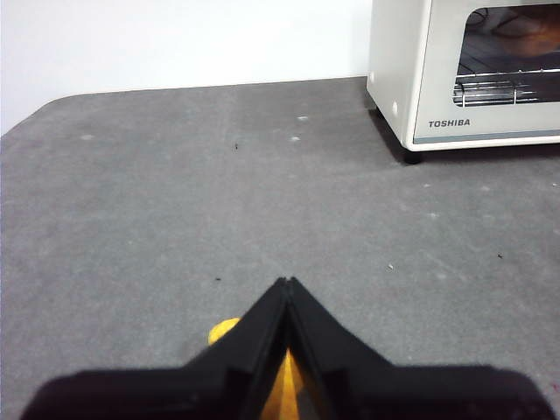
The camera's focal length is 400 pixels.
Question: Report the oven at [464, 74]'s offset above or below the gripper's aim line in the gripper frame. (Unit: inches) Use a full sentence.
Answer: In the gripper's frame, the vertical correction needed to align with the oven at [464, 74] is 2.3 in up.

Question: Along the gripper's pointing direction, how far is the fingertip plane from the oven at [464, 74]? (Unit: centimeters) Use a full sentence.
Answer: Ignoring sideways offset, the oven at [464, 74] is ahead of the fingertips along the tool axis by 28.4 cm.

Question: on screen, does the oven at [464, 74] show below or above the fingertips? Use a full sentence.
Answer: In the photo, the oven at [464, 74] is above the fingertips.

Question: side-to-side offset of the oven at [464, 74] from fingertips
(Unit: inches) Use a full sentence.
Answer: Compared with the fingertips, the oven at [464, 74] sits off to the side by 6.4 in to the right.

